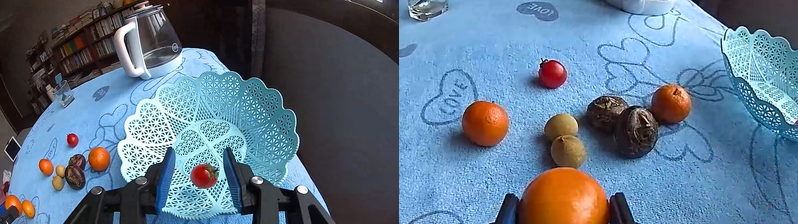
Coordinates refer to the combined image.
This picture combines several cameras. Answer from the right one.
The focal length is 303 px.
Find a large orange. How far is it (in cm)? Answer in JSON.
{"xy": [563, 215], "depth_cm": 10.3}
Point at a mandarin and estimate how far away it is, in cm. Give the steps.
Pixel: (484, 122)
Edges: (462, 119), (508, 129)
Span in pixels = sqrt((508 - 462)**2 + (129 - 119)**2) = 47 px
Physical span ~ 3.9 cm
Distance = focal length * physical span / span in pixels = 303 * 3.9 / 47 = 25.1 cm
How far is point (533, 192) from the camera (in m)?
0.111
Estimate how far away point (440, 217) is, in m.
0.198
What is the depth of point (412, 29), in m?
0.392
